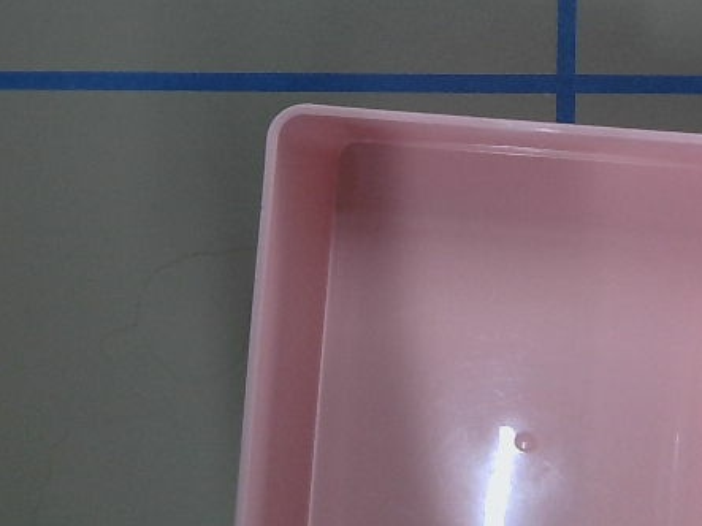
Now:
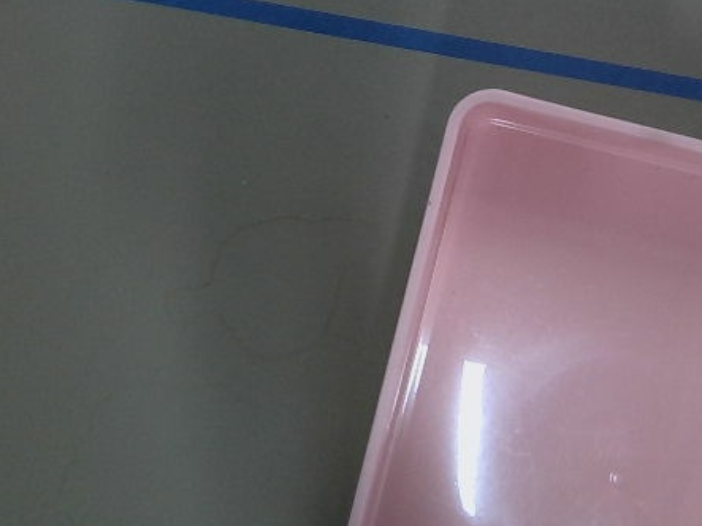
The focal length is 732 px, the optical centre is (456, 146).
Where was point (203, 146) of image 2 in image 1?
[117, 203]
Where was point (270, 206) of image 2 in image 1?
[181, 246]
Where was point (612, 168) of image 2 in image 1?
[470, 164]
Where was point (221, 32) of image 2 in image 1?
[119, 103]
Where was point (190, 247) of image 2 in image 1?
[119, 293]
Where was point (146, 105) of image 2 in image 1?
[65, 175]
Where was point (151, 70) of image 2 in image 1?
[65, 145]
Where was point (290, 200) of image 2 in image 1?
[198, 237]
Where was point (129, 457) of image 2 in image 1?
[91, 488]
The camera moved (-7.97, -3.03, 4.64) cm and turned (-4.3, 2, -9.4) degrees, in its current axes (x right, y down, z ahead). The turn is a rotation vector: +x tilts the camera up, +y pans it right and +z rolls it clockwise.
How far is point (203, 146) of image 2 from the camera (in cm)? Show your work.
Match in image 1: (117, 203)
Lens distortion: small
Corrected for the turn = (117, 203) rotated by (4.3, -2, 9.4) degrees = (85, 90)
Disparity in x = 85 - 203 = -118 px
Pixels from centre = 85 - 456 = -371 px
Depth = (focal length × move right - pixels from centre × move ahead) / disparity = (732 × (-7.97) - (-371) × 4.64) / (-118) = (-5834.04 - (-1721.44)) / (-118) = -4112.6 / (-118) = 34.9 cm
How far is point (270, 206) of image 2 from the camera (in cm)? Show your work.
Match in image 1: (181, 246)
Lens distortion: small
Corrected for the turn = (181, 246) rotated by (4.3, -2, 9.4) degrees = (145, 143)
Disparity in x = 145 - 270 = -125 px
Pixels from centre = 145 - 456 = -311 px
Depth = (focal length × move right - pixels from centre × move ahead) / disparity = (732 × (-7.97) - (-311) × 4.64) / (-125) = (-5834.04 - (-1443.04)) / (-125) = -4391 / (-125) = 35.1 cm
